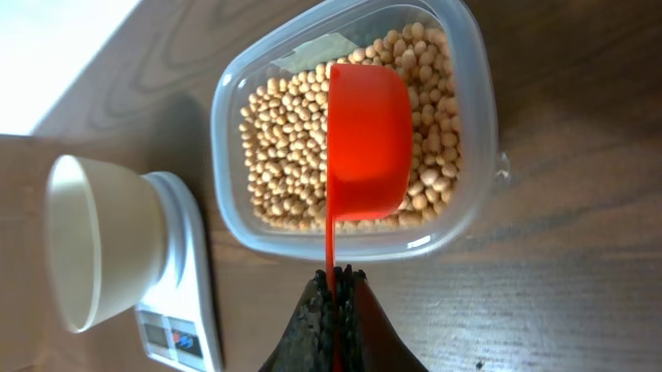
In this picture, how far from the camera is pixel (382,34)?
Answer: around 16.0 centimeters
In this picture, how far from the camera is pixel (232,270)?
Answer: around 32.6 centimeters
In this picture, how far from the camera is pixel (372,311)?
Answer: around 7.1 centimeters
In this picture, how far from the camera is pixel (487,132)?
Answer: around 11.7 centimeters
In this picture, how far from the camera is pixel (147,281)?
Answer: around 31.4 centimeters
